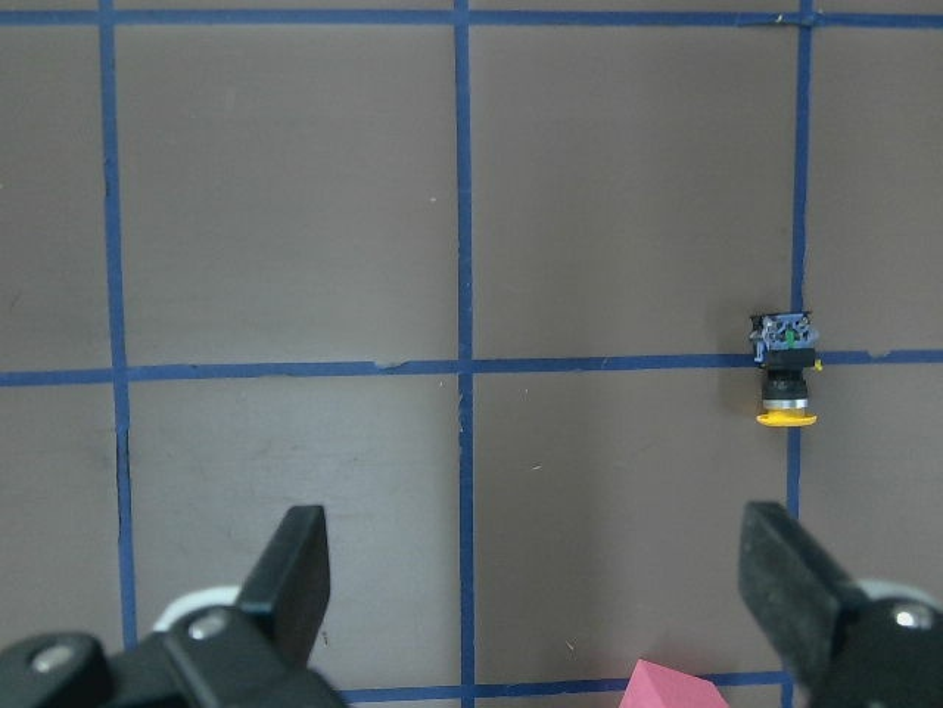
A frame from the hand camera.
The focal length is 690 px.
Looking through the wrist camera, the vertical separation between the gripper's forward line and the pink cube is 25.0 cm down.
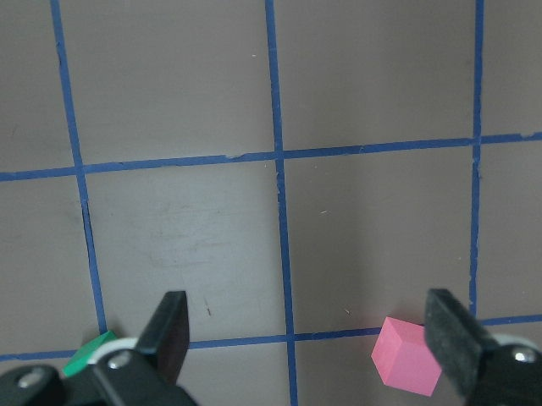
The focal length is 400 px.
Looking through the wrist camera, the vertical separation between the gripper's forward line and the pink cube is 20.8 cm down.
